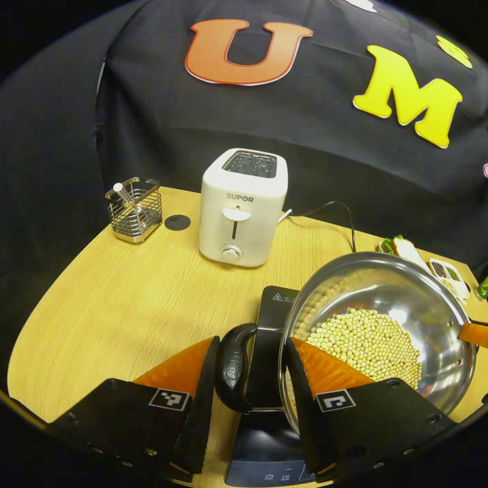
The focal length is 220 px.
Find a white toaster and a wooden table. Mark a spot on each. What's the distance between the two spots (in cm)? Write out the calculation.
White toaster: at (242, 207), depth ≈ 27.2 cm
Wooden table: at (118, 318), depth ≈ 22.5 cm
Gap across the image ≈ 23.1 cm
Depth gap = 27.2 - 22.5 = 4.7 cm
Total distance = sqrt(gap across the image^2 + depth gap^2) = sqrt(23.1^2 + 4.7^2) = 23.6 cm
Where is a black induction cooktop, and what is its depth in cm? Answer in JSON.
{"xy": [270, 315], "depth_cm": 23.6}
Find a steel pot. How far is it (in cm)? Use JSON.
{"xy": [411, 298], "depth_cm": 23.2}
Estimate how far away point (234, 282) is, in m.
0.316
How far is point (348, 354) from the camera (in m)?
0.187
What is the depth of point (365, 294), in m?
0.241
